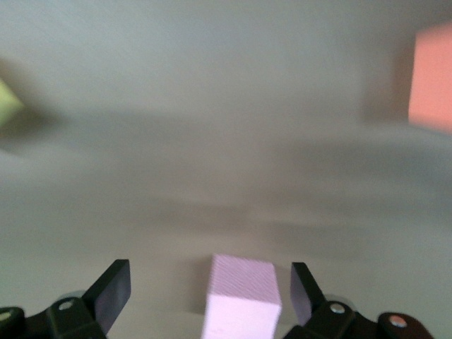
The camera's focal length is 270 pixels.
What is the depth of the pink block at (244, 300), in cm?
22.4
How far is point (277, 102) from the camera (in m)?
0.232
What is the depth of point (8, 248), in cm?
29.1
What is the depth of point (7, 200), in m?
0.273
